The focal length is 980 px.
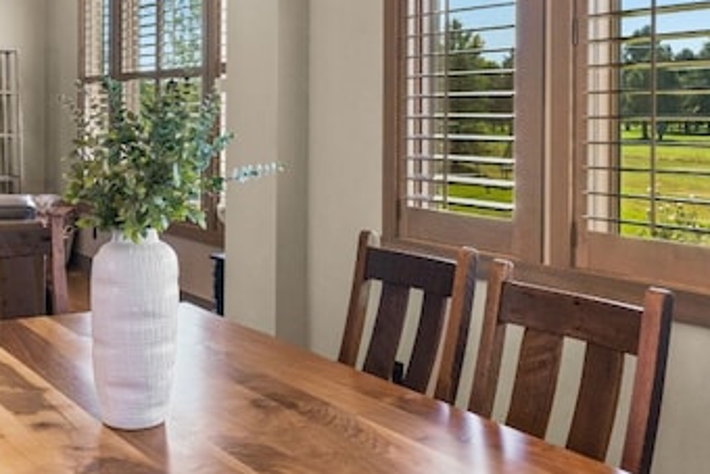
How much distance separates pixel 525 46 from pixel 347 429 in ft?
5.44

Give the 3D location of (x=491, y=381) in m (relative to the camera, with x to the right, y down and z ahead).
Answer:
(0.26, 0.27, 1.89)

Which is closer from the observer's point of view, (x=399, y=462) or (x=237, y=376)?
(x=399, y=462)

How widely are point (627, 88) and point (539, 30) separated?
0.37m

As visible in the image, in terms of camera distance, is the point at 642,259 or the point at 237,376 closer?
the point at 237,376

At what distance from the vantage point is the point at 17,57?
27.4 ft

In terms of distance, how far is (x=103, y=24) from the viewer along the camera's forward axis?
7419 mm

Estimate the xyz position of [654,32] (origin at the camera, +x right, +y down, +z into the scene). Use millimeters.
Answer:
(784, -537, 2585)

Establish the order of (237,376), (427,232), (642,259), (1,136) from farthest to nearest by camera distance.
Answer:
(1,136) > (427,232) > (642,259) > (237,376)

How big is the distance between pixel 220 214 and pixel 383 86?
2.23m

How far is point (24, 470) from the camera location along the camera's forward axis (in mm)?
1434

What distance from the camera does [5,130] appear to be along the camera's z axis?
327 inches

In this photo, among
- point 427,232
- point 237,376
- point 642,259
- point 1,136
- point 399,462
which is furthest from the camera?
point 1,136

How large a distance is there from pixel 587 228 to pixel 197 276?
12.0ft

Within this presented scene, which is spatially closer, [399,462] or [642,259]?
[399,462]

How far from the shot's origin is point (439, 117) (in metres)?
3.33

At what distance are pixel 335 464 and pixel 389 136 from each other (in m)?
2.17

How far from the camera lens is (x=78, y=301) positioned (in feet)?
20.8

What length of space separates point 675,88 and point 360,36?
4.74 ft

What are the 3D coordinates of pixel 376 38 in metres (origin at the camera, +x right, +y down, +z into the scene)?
(0.08, -0.73, 3.60)

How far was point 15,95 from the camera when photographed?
8272 millimetres

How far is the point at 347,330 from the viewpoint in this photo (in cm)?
229

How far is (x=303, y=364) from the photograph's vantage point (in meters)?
2.09
